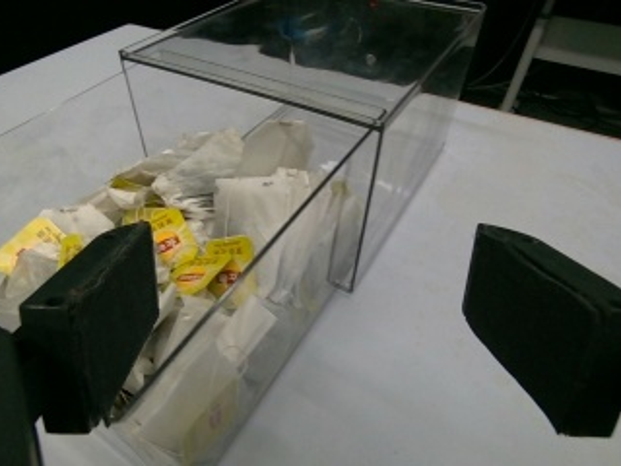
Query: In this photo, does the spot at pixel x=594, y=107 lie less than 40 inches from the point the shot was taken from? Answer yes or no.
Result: No
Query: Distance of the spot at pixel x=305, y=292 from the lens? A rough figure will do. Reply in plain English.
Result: The depth is 8 inches.
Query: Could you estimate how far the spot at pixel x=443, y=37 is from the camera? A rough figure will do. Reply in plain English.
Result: Somewhere near 12 inches.
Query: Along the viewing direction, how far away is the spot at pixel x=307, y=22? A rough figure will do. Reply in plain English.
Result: That's 14 inches.
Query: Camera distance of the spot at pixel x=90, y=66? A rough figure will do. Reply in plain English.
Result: About 19 inches from the camera.
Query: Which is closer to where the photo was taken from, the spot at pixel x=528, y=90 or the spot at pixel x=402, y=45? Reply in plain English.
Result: Should be the spot at pixel x=402, y=45.
